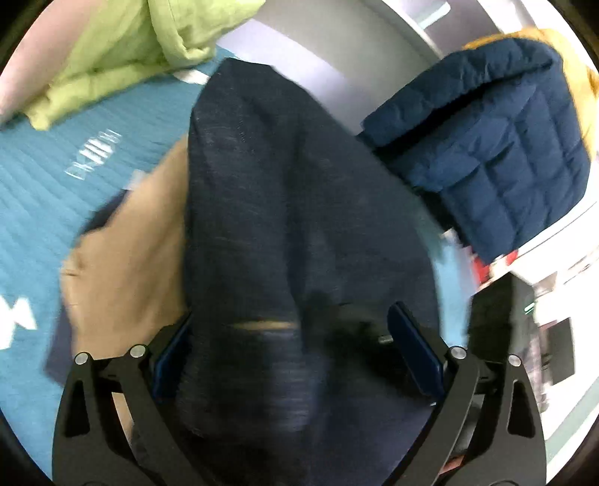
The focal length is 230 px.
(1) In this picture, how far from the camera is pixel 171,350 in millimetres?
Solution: 68 millimeters
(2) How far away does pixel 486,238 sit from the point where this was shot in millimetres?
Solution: 477 millimeters
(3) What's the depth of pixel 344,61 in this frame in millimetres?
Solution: 525 millimeters
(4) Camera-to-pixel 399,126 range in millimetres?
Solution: 364 millimeters
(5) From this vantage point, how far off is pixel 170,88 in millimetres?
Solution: 308 millimeters
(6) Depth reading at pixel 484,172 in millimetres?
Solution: 401 millimeters
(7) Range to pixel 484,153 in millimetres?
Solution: 344 millimeters
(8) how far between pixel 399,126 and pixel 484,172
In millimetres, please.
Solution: 260 millimeters
